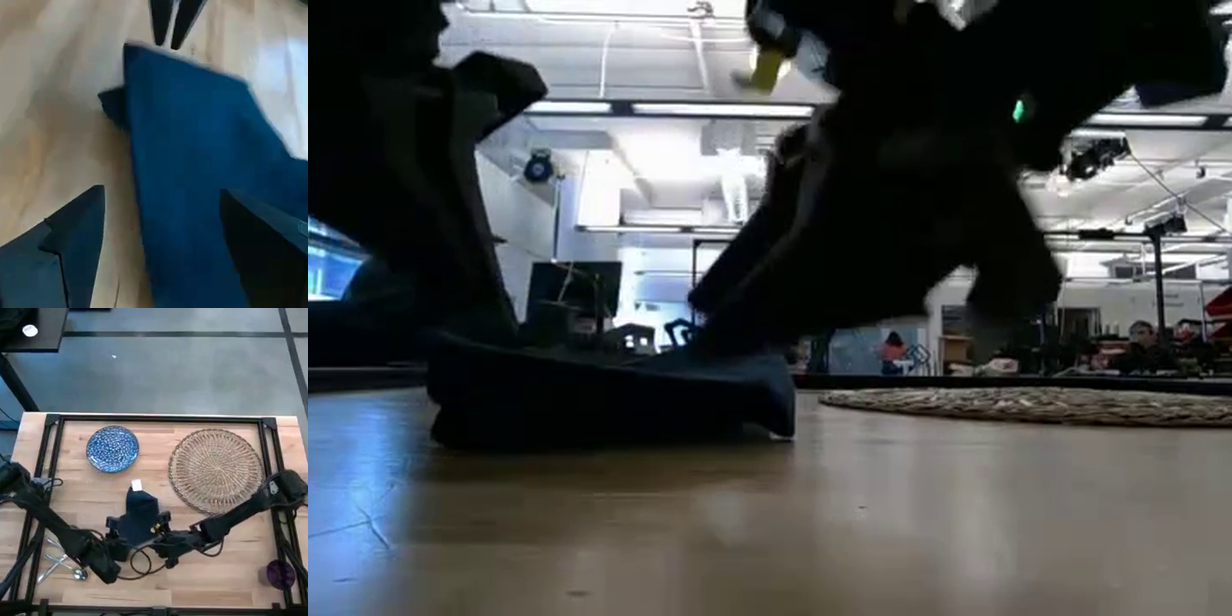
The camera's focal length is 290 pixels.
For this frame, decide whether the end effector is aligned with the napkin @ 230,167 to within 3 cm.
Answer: no
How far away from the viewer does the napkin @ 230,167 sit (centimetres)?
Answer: 18.5 cm
